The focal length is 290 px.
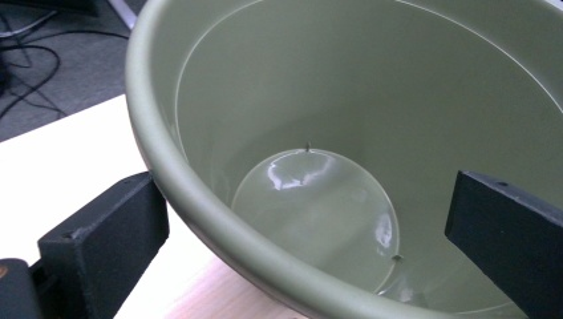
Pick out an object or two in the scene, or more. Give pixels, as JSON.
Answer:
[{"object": "bucket", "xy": [199, 120]}]

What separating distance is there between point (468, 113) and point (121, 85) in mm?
1389

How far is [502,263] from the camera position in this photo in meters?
0.071

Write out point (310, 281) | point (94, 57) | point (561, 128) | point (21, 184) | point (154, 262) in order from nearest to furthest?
point (310, 281) < point (561, 128) < point (154, 262) < point (21, 184) < point (94, 57)

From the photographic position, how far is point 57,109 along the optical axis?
3.811 feet

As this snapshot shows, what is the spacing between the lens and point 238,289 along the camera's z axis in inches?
9.56

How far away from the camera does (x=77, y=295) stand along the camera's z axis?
5.4 centimetres

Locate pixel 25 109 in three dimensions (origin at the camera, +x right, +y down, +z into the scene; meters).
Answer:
(-1.024, -0.198, 1.148)

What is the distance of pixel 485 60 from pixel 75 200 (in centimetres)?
35.0

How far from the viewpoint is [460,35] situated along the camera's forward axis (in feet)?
0.565

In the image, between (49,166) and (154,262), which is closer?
(154,262)

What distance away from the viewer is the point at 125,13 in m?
1.483

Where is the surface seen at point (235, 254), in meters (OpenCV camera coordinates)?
(-0.010, 0.022, 0.065)

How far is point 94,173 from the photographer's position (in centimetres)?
29.1

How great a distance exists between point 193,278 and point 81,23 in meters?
1.753

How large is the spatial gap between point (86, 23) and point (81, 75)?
400 mm

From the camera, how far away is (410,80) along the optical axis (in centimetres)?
18.6

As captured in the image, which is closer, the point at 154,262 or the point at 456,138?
the point at 456,138
